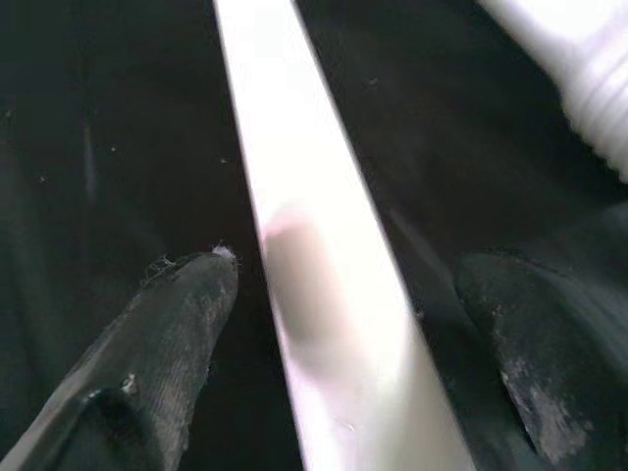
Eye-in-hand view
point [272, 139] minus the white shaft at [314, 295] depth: 0.024 m
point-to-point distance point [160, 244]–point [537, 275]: 0.103 m
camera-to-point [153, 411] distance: 0.060 m
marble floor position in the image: Not in the image
